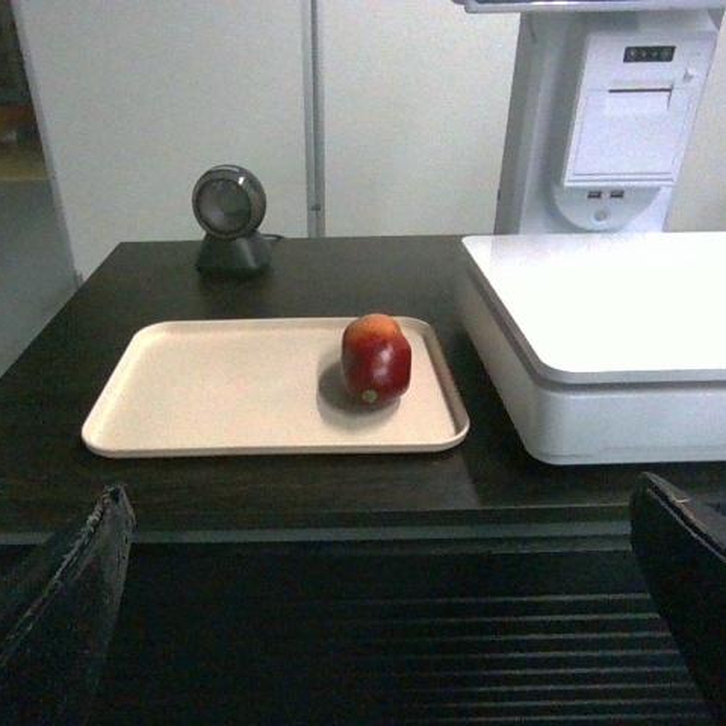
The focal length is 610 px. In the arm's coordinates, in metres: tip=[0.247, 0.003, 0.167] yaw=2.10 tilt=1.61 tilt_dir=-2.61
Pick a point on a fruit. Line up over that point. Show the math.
Fruit: pixel (374, 359)
Spot straight below the gripper: below the picture
Offset right in the picture ~ 0.033 m
Offset up in the picture ~ 0.351 m
Picture right, in the arm's axes = (cos(yaw), sin(yaw)) = (cos(2.10), sin(2.10)) = (-0.505, 0.863)
Picture up, in the arm's axes = (-sin(yaw), cos(yaw)) = (-0.863, -0.505)
Move = offset right * picture right + offset up * picture up = 0.033 * (-0.505, 0.863) + 0.351 * (-0.863, -0.505) = (-0.320, -0.149) m
Target = tip + move = (0.247, 0.003) + (-0.320, -0.149) = (-0.073, -0.146) m
Length of the move = sqrt((-0.320)**2 + (-0.149)**2) = 0.353 m
Lined up before moving (within 0.02 m)? 0.353 >= 0.02, so no
